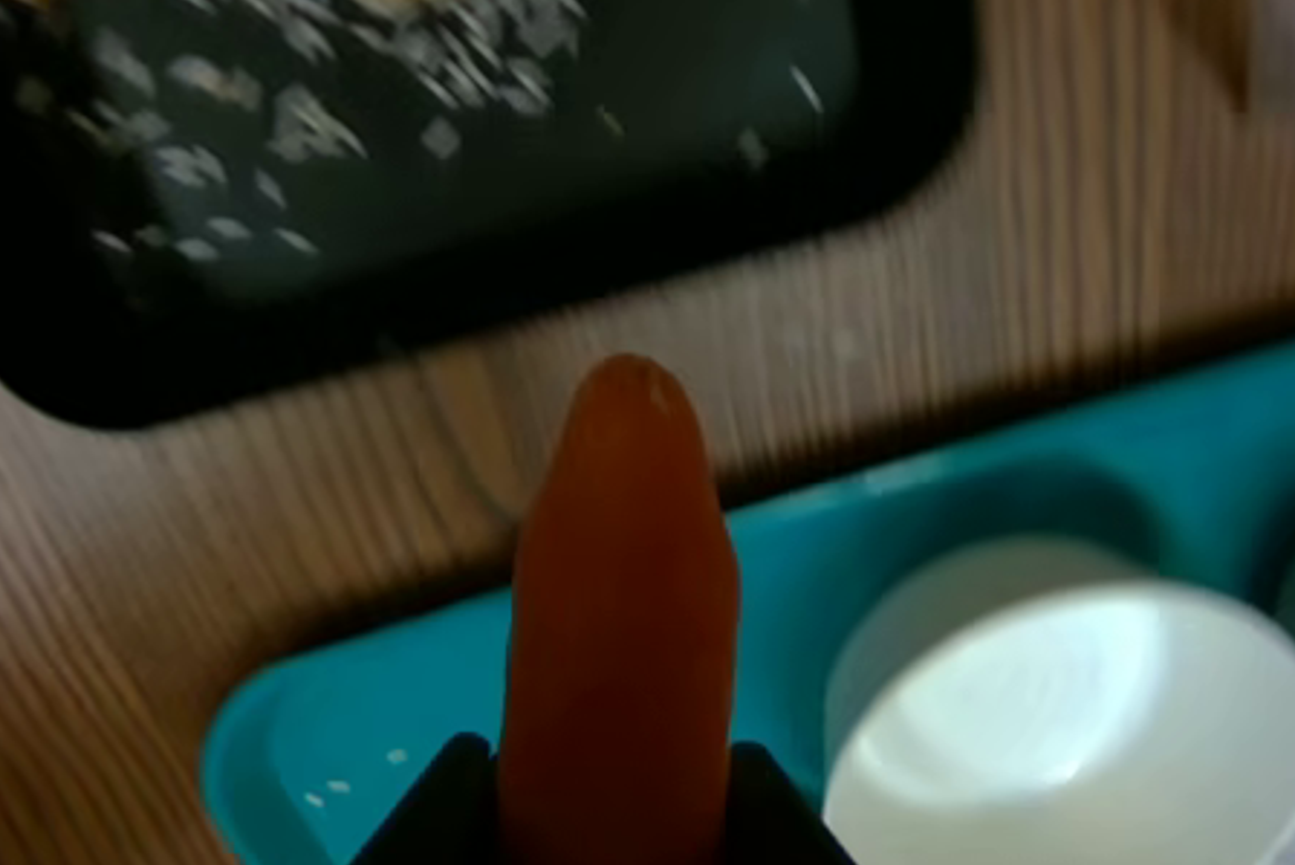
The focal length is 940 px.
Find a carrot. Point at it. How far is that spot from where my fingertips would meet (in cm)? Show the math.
Where the fingertips would meet: at (597, 784), depth ≈ 9.5 cm
Carrot: at (625, 568), depth ≈ 7.9 cm
Forward = object depth - fingertip depth = 7.9 - 9.5 = -1.6 cm
Right of the fingertips ≈ 0.3 cm
Down from the fingertips ≈ -2.4 cm
Straight-line distance = √(forward² + right² + down²) = √((-1.6)² + 0.3² + (-2.4)²) = 2.9 cm
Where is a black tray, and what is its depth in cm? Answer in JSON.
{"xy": [478, 235], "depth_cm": 20.5}
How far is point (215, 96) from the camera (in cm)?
18.9
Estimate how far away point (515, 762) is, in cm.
8.2
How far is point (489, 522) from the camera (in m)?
0.24
